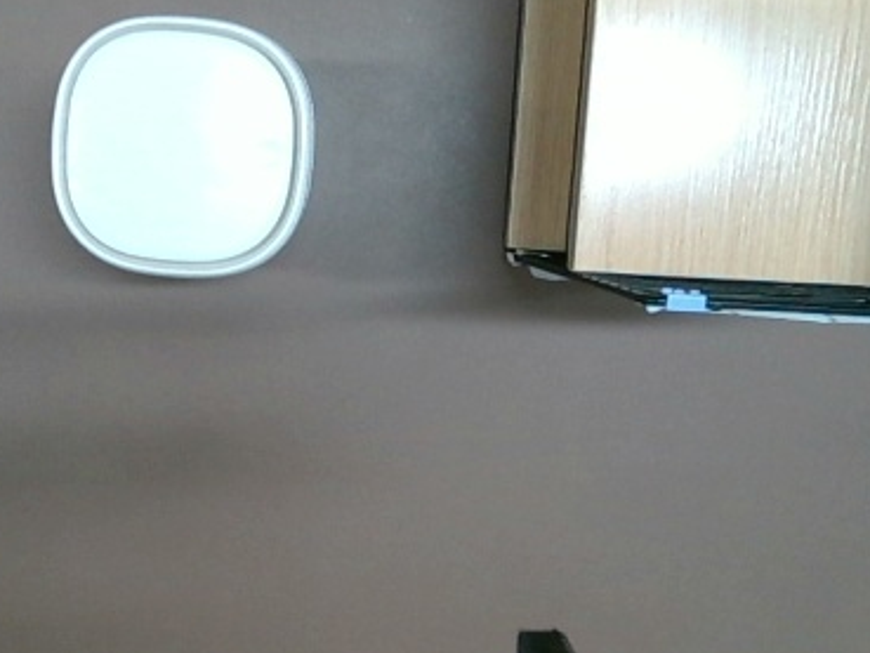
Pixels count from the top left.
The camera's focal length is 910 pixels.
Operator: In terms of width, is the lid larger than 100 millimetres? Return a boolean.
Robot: true
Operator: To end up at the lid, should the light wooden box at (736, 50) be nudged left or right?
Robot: left
